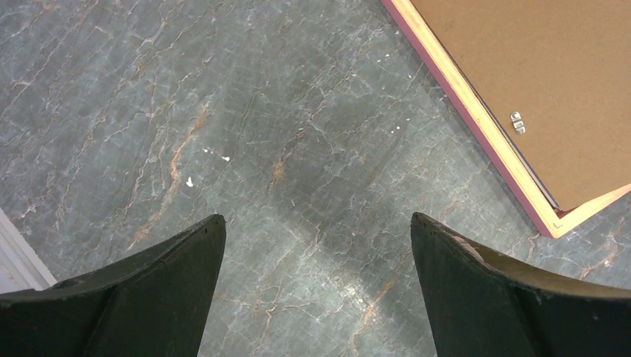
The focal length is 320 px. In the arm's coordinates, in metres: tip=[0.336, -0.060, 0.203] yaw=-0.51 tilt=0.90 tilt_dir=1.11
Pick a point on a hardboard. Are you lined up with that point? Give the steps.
Hardboard: pixel (539, 52)
Going straight down, the gripper lands at: (329, 200)
Offset right in the picture ≈ 0.210 m
Offset up in the picture ≈ 0.147 m
Picture right, in the arm's axes = (cos(yaw), sin(yaw)) = (cos(-0.51), sin(-0.51)) = (0.873, -0.488)
Picture up, in the arm's axes = (-sin(yaw), cos(yaw)) = (0.488, 0.873)
Move = offset right × picture right + offset up × picture up = 0.210 × (0.873, -0.488) + 0.147 × (0.488, 0.873) = (0.255, 0.026) m
New position = tip + move = (0.336, -0.060) + (0.255, 0.026) = (0.591, -0.034) m
Length of the move = √(0.255² + 0.026²) = 0.256 m
Lined up (within 0.02 m)? 0.256 ≥ 0.02, so no
